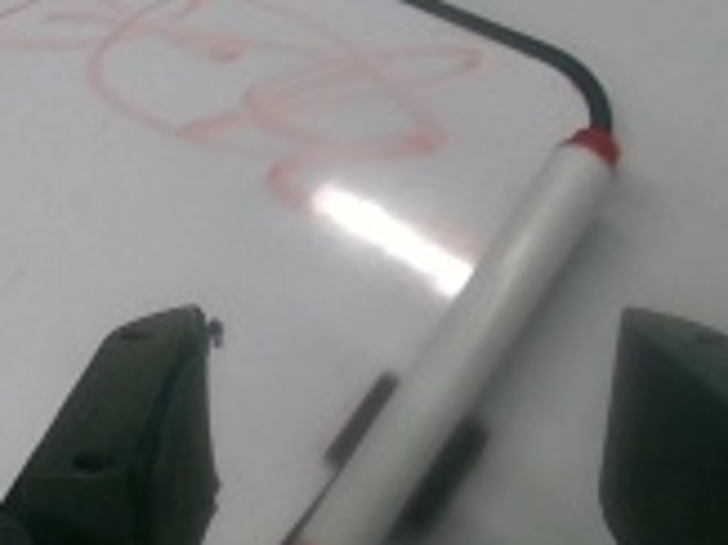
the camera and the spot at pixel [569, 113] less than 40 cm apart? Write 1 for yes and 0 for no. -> 1
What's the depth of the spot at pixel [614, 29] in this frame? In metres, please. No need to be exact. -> about 0.18 m
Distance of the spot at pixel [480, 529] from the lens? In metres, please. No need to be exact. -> about 0.14 m
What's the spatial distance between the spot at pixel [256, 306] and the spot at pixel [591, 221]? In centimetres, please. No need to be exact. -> about 6 cm
